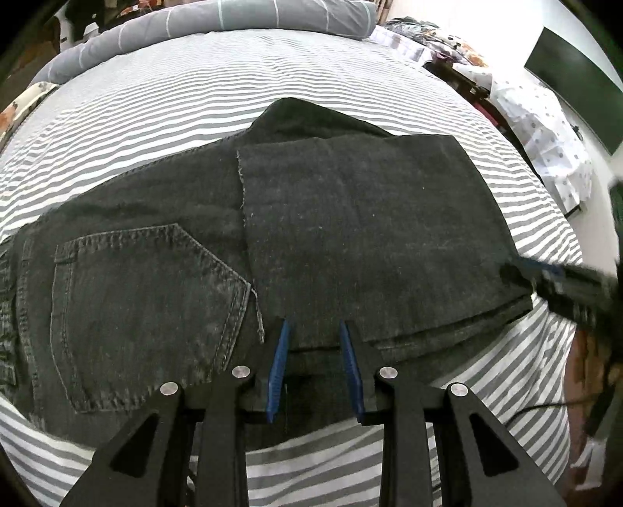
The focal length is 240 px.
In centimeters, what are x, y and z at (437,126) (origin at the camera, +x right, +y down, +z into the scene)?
(20.3, -22.4, 30.6)

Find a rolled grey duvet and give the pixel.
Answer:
(233, 19)

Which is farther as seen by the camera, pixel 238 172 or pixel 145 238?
pixel 238 172

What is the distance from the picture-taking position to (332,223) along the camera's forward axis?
15.7 cm

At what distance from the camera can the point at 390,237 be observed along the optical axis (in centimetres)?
16.1

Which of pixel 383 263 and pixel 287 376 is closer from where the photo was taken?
pixel 287 376

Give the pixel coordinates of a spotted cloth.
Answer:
(545,129)

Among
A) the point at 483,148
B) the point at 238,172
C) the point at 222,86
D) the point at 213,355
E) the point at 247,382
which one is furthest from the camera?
the point at 483,148

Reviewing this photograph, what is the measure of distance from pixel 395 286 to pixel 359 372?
0.264ft

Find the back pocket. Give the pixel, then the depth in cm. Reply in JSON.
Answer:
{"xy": [148, 312], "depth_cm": 11.6}

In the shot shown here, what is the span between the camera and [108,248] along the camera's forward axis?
0.120 meters

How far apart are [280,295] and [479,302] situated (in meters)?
0.150

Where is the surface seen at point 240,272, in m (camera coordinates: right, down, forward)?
(-0.043, 0.005, 0.138)

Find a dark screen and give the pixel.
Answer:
(576, 90)

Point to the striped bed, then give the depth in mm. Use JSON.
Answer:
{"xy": [194, 97], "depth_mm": 217}

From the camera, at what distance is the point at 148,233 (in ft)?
0.434

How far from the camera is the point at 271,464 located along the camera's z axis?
0.333 ft

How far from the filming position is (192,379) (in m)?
0.109

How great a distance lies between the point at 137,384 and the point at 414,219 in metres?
0.223

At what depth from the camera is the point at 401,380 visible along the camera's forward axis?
0.236 feet

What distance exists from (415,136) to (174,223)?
0.818 feet

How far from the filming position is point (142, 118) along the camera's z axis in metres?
0.186
